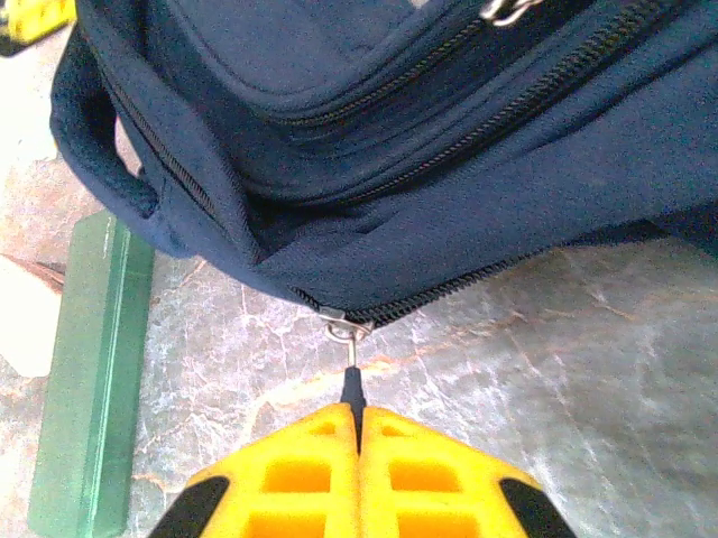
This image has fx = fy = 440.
With the point at (535, 443) as zero, what's the depth of the point at (101, 400)? Reply in plain English.
Answer:
12 centimeters behind.
Determine the distance from the point at (653, 168) to the point at (101, 400). Reply in plain English.
Answer:
Straight line: 28 centimeters.
what depth is the point at (673, 269) at
Reply in plain English.
Answer:
12 centimeters.
Work out which of the point at (653, 168) and the point at (85, 274) is closer to the camera. Reply in plain English.
Answer:
Should be the point at (653, 168).
what is distance of the point at (509, 130) to the camera
Reply in plain English.
Answer:
Close to 9 centimeters.
